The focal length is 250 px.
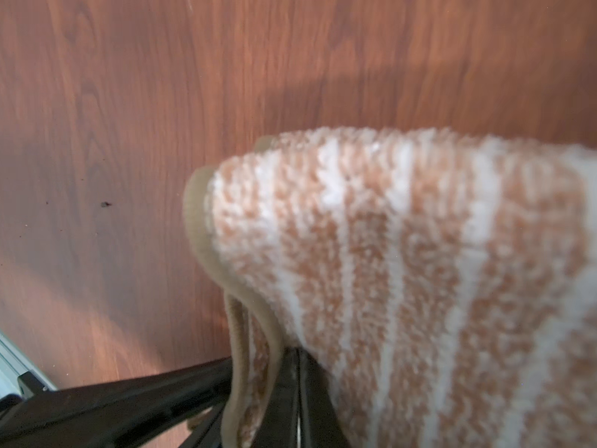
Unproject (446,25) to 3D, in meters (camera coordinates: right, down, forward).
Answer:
(0.037, -0.046, 0.061)

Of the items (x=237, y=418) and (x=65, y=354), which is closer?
(x=237, y=418)

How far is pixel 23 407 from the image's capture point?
78 millimetres

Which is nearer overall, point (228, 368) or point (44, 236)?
point (228, 368)

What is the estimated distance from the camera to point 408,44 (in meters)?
0.07

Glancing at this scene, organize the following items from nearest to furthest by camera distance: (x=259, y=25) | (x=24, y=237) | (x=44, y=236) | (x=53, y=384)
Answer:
(x=259, y=25) → (x=44, y=236) → (x=24, y=237) → (x=53, y=384)

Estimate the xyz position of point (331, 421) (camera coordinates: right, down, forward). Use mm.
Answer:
(8, 45, 62)

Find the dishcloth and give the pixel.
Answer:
(421,271)

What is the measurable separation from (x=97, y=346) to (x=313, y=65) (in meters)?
0.24

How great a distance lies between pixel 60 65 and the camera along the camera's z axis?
147 mm

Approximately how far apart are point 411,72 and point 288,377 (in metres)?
0.09

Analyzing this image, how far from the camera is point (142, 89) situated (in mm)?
118

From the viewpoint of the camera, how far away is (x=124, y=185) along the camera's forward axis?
0.459ft

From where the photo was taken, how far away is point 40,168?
0.605 feet

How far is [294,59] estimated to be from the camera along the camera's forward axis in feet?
0.27

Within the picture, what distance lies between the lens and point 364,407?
0.08 metres

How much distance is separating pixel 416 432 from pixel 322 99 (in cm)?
9.8

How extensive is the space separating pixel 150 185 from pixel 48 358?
0.887 feet
